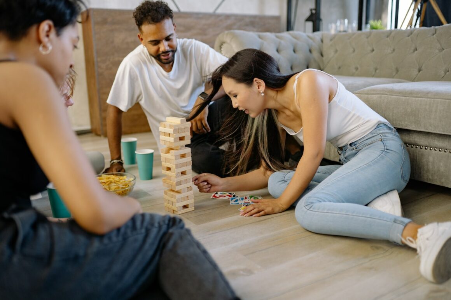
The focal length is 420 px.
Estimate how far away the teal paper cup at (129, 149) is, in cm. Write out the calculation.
Endpoints: (128, 137), (128, 165)
Actual size ~ 18.2 cm
Size in the image = 165 - 137 = 28 px
Distance from the camera = focal length * actual size / size in the image = 420 * 18.2 / 28 = 273.0 cm
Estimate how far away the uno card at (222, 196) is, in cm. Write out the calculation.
Endpoints: (212, 195), (237, 196)
Actual size ~ 12.5 cm
Size in the image = sqrt((237 - 212)**2 + (196 - 195)**2) = 25 px
Distance from the camera = focal length * actual size / size in the image = 420 * 12.5 / 25 = 210.0 cm
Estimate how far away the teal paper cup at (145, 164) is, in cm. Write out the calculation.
Endpoints: (144, 148), (144, 180)
Actual size ~ 17.8 cm
Size in the image = 180 - 148 = 32 px
Distance from the camera = focal length * actual size / size in the image = 420 * 17.8 / 32 = 233.6 cm
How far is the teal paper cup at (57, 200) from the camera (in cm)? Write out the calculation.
Endpoints: (48, 184), (68, 218)
Actual size ~ 16.2 cm
Size in the image = sqrt((68 - 48)**2 + (218 - 184)**2) = 39 px
Distance from the camera = focal length * actual size / size in the image = 420 * 16.2 / 39 = 174.5 cm
